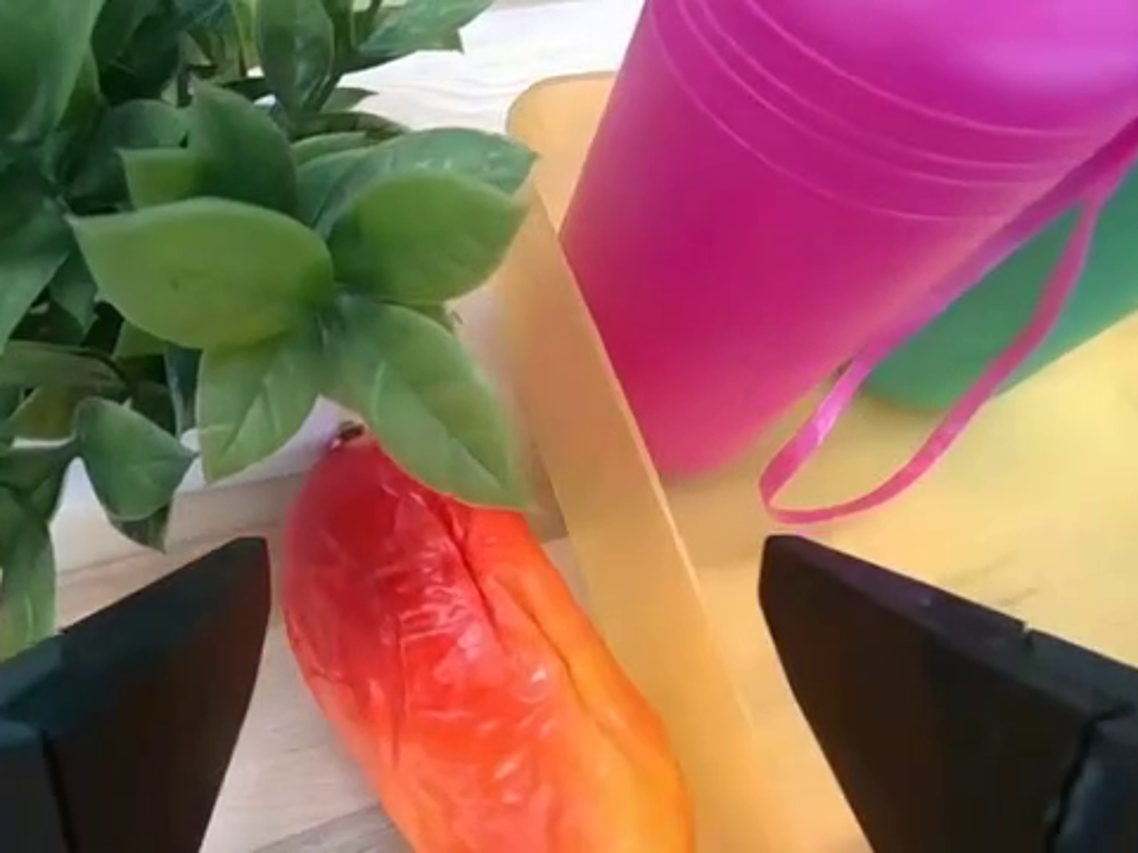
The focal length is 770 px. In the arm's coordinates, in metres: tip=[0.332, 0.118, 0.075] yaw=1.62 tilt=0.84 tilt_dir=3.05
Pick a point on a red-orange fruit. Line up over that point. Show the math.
Red-orange fruit: pixel (465, 676)
Going straight down, the gripper lands at: (490, 620)
Offset right in the picture ≈ -0.004 m
Offset up in the picture ≈ -0.010 m
Picture right, in the arm's axes = (cos(yaw), sin(yaw)) = (cos(1.62), sin(1.62)) = (-0.049, 0.999)
Picture up, in the arm's axes = (-sin(yaw), cos(yaw)) = (-0.999, -0.049)
Move = offset right * picture right + offset up * picture up = -0.004 * (-0.049, 0.999) + (-0.010) * (-0.999, -0.049) = (0.010, -0.004) m
New position = tip + move = (0.332, 0.118) + (0.010, -0.004) = (0.342, 0.114) m
Length of the move = sqrt(0.010^2 + (-0.004)^2) = 0.011 m
Lined up before the move (within 0.02 m)? 0.011 < 0.02, so yes
